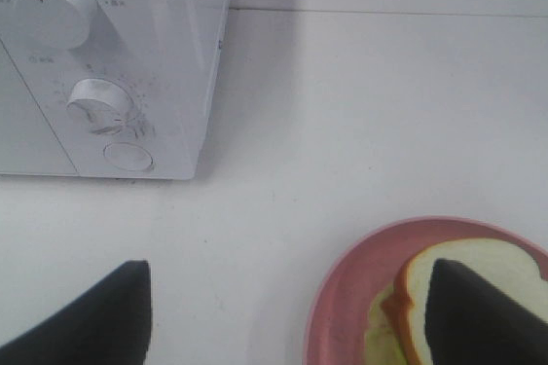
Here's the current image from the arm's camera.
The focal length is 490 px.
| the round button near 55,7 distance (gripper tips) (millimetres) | 204 |
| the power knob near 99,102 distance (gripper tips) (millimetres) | 226 |
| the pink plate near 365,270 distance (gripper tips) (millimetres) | 242 |
